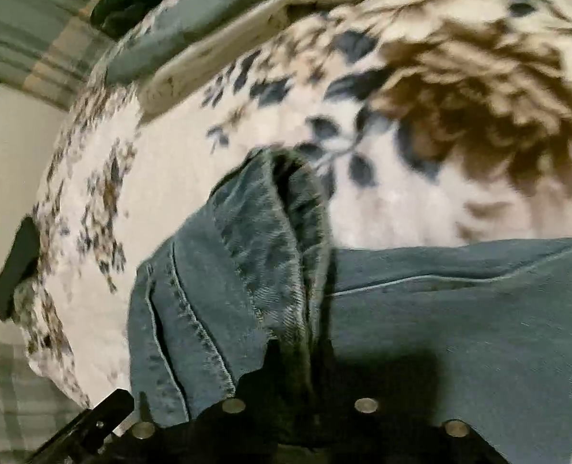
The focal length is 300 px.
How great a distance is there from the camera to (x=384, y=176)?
0.587 ft

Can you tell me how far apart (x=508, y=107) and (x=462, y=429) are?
0.19 metres

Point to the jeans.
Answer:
[445,311]

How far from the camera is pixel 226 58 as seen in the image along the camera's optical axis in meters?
0.29

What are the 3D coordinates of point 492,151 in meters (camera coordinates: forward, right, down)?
(0.142, 0.123, -0.053)

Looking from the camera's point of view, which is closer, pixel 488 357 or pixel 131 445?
pixel 131 445

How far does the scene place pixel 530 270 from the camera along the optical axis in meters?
0.12

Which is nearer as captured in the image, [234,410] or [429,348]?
[234,410]

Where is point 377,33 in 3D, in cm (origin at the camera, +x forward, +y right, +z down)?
(20.5, 7.6, -17.6)

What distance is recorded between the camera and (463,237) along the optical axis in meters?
0.14

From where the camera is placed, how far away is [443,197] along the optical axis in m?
0.16

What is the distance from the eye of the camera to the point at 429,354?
134mm

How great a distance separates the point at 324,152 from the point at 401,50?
0.11 meters

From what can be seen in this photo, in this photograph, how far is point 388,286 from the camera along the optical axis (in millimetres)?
154

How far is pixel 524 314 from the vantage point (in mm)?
111

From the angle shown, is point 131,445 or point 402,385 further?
point 402,385

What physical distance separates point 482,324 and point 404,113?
14.1 centimetres

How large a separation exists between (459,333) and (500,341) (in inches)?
0.97
